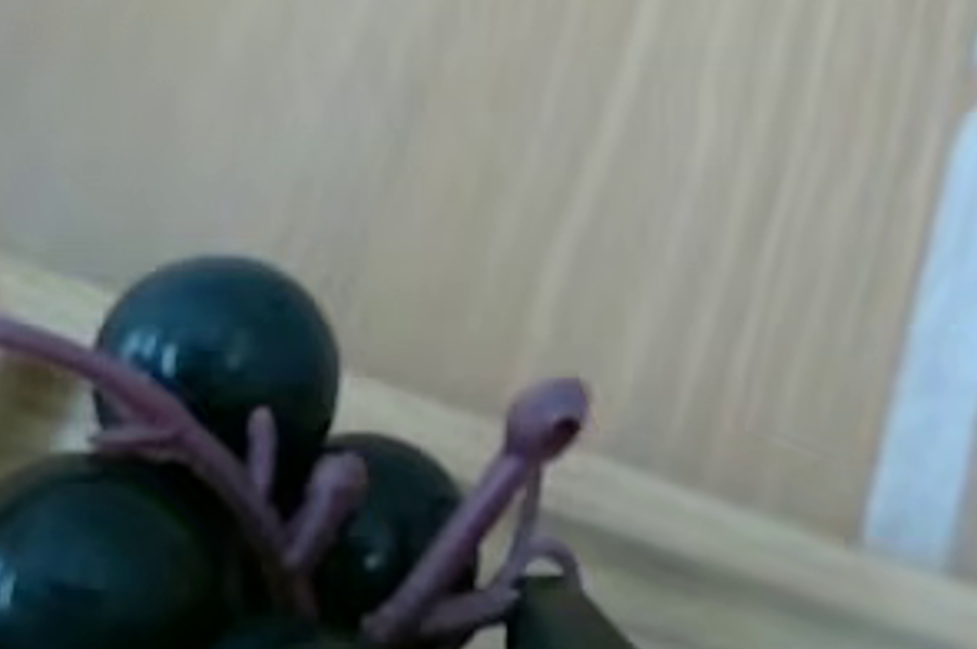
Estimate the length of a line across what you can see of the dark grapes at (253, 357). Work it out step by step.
True span ≈ 2.1 cm
Edge pixels: (144, 275), (334, 419)
Span in pixels = √((334 − 144)² + (419 − 275)²) = 238 px
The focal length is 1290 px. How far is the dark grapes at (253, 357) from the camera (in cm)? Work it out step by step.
Depth = focal length × true span ÷ span in pixels = 1290 × 2.1 ÷ 238 = 11.4 cm
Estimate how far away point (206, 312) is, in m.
0.112
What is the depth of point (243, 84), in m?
0.202
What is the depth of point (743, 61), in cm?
19.9
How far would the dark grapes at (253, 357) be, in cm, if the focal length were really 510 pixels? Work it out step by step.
Depth = focal length × true span ÷ span in pixels = 510 × 2.1 ÷ 238 = 4.5 cm
